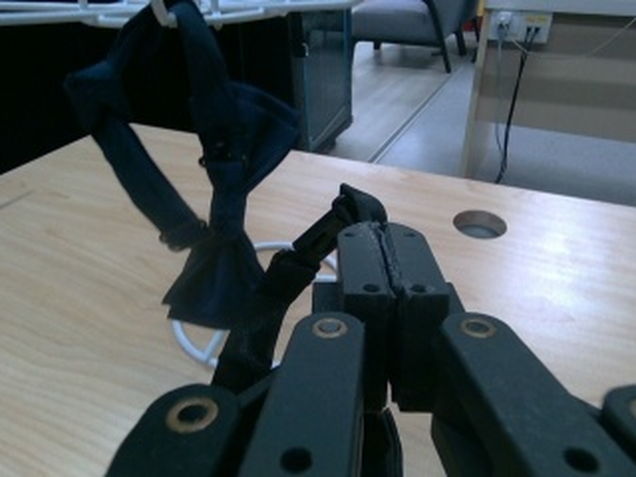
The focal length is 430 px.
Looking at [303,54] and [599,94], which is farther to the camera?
[303,54]

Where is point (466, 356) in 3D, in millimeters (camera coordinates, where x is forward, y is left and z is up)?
(64, -22, -18)

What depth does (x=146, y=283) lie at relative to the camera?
14.30 inches

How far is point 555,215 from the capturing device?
15.98 inches

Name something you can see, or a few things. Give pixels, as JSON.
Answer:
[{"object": "pinched strap", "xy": [320, 239]}]

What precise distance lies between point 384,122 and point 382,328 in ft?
7.833

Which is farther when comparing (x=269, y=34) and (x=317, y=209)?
(x=269, y=34)

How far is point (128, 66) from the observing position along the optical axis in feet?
0.530

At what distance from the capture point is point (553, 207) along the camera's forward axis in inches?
16.48

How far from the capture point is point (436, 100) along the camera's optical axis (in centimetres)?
258.8

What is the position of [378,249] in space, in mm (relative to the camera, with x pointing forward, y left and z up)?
(96, -14, -2)

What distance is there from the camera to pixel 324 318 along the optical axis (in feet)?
0.241

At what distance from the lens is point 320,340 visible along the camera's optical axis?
0.223 ft

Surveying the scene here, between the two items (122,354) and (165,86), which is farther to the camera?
(165,86)

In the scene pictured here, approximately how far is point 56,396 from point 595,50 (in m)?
1.451

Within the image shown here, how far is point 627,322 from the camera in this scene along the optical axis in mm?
295

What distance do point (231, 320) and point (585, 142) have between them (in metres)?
2.290

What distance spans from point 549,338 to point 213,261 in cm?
23.1
